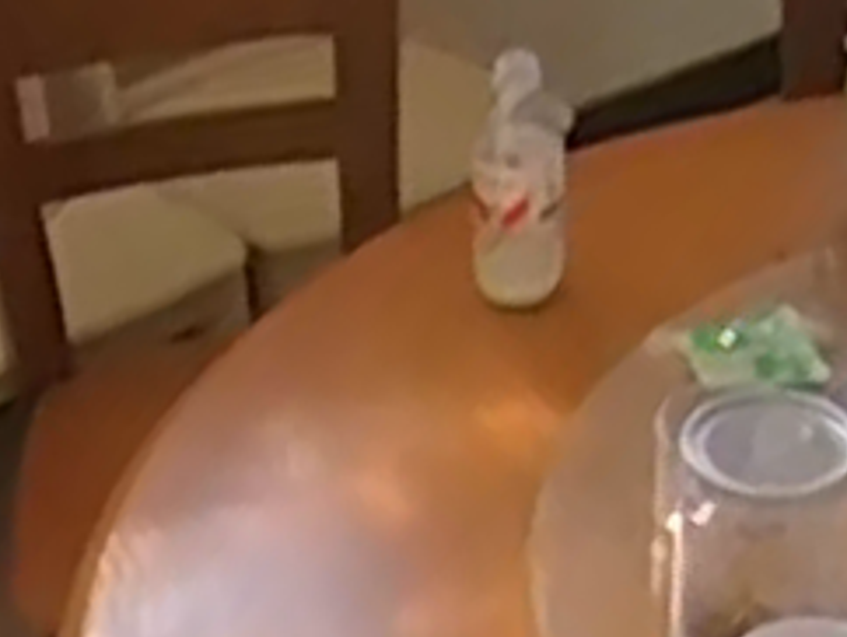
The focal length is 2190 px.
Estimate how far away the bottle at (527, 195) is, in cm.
144.8
